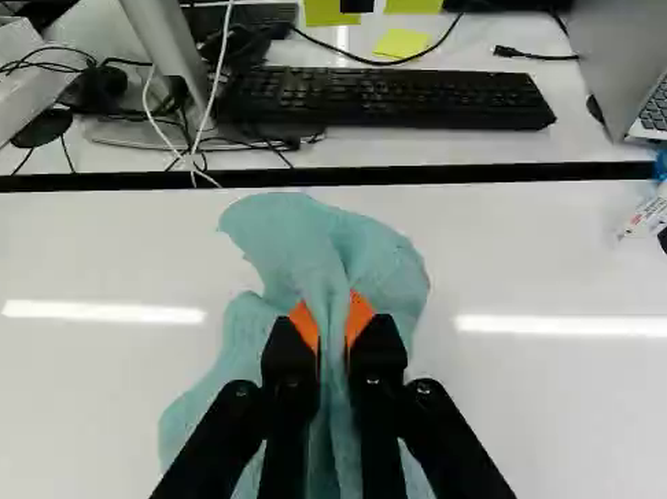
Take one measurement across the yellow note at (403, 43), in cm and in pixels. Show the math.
Real size ≈ 7.8 cm
Edge pixels: (380, 39), (424, 48)
Size in pixels = √((424 − 380)² + (48 − 39)²) = 45 px
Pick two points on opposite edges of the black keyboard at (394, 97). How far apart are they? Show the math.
Real size ≈ 42.4 cm
Edge pixels: (224, 93), (545, 102)
Size in pixels = √((545 − 224)² + (102 − 93)²) = 321 px
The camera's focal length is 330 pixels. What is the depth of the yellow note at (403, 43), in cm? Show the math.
Distance from the camera = focal length × real size / size in pixels = 330 × 7.8 / 45 = 57.2 cm
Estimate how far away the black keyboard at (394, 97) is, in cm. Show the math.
Distance from the camera = focal length × real size / size in pixels = 330 × 42.4 / 321 = 43.6 cm
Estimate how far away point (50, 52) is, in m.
0.50
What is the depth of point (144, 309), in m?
0.32
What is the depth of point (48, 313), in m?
0.33
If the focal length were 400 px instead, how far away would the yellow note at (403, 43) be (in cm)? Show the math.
Distance from the camera = focal length × real size / size in pixels = 400 × 7.8 / 45 = 69.3 cm
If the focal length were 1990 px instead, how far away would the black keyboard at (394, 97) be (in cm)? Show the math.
Distance from the camera = focal length × real size / size in pixels = 1990 × 42.4 / 321 = 262.9 cm
